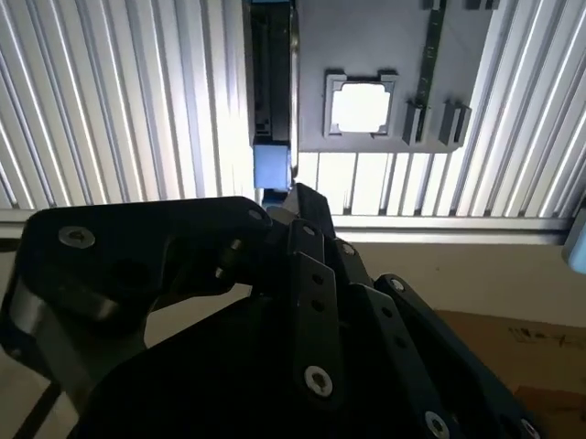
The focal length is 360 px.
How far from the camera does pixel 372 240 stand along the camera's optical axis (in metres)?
0.415

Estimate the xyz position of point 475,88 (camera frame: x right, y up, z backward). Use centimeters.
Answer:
(17.1, 12.2, -33.4)

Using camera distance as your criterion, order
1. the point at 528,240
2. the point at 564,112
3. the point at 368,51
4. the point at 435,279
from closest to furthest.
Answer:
the point at 368,51 → the point at 564,112 → the point at 528,240 → the point at 435,279

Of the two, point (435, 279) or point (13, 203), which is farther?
point (435, 279)

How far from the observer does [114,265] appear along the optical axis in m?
0.072

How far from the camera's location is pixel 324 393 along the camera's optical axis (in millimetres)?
62

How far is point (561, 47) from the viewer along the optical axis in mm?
319

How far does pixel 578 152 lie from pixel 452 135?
0.156m

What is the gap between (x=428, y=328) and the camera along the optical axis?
0.100 m

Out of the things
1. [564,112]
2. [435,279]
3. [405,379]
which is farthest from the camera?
[435,279]

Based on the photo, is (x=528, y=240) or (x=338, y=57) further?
(x=528, y=240)

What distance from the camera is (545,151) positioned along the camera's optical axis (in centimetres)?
36.9

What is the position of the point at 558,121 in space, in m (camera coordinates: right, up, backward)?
(0.262, 0.097, -0.353)

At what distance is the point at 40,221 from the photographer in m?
0.072

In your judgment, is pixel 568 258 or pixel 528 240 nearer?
pixel 568 258

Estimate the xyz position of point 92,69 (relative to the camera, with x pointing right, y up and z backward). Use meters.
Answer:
(-0.179, 0.134, -0.320)

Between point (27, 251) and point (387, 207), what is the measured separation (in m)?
0.365

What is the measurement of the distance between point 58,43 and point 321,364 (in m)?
0.364

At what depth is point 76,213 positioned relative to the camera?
7.8 cm

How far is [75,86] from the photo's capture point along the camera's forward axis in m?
0.328

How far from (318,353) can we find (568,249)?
0.444 meters

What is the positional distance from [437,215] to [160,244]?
0.373 meters

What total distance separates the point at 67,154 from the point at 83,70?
8.8 cm
